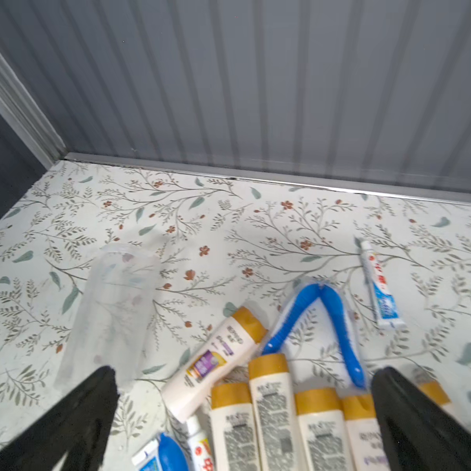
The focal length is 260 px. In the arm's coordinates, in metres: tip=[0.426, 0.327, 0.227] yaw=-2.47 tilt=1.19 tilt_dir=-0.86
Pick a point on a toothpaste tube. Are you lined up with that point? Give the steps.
Toothpaste tube: pixel (384, 306)
Spot straight below the gripper: (271, 440)
Offset right in the picture ≈ 0.139 m
Offset up in the picture ≈ 0.118 m
Picture right, in the arm's axes = (cos(yaw), sin(yaw)) = (cos(-2.47), sin(-2.47)) = (-0.783, -0.622)
Picture up, in the arm's axes = (-sin(yaw), cos(yaw)) = (0.622, -0.783)
Move = offset right × picture right + offset up × picture up = 0.139 × (-0.783, -0.622) + 0.118 × (0.622, -0.783) = (-0.035, -0.179) m
Target = tip + move = (0.426, 0.327) + (-0.035, -0.179) = (0.391, 0.148) m
Length of the move = √((-0.035)² + (-0.179)²) = 0.182 m
Lined up (within 0.02 m)? 0.182 ≥ 0.02, so no
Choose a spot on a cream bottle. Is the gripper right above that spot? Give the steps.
Cream bottle: pixel (282, 452)
Spot straight below the gripper: (271, 440)
Offset right in the picture ≈ 0.009 m
Offset up in the picture ≈ -0.007 m
Picture right, in the arm's axes = (cos(yaw), sin(yaw)) = (cos(-2.47), sin(-2.47)) = (-0.783, -0.622)
Picture up, in the arm's axes = (-sin(yaw), cos(yaw)) = (0.622, -0.783)
Move = offset right × picture right + offset up × picture up = 0.009 × (-0.783, -0.622) + (-0.007) × (0.622, -0.783) = (-0.011, 0.000) m
Target = tip + move = (0.426, 0.327) + (-0.011, 0.000) = (0.415, 0.327) m
Length of the move = √((-0.011)² + 0.000²) = 0.011 m
Lined up (within 0.02 m)? 0.011 < 0.02, so yes
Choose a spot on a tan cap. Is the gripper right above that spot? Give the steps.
Tan cap: pixel (321, 399)
Spot straight below the gripper: (271, 440)
Offset right in the picture ≈ 0.049 m
Offset up in the picture ≈ 0.028 m
Picture right, in the arm's axes = (cos(yaw), sin(yaw)) = (cos(-2.47), sin(-2.47)) = (-0.783, -0.622)
Picture up, in the arm's axes = (-sin(yaw), cos(yaw)) = (0.622, -0.783)
Move = offset right × picture right + offset up × picture up = 0.049 × (-0.783, -0.622) + 0.028 × (0.622, -0.783) = (-0.021, -0.052) m
Target = tip + move = (0.426, 0.327) + (-0.021, -0.052) = (0.405, 0.275) m
Length of the move = √((-0.021)² + (-0.052)²) = 0.056 m
Lined up (within 0.02 m)? 0.056 ≥ 0.02, so no
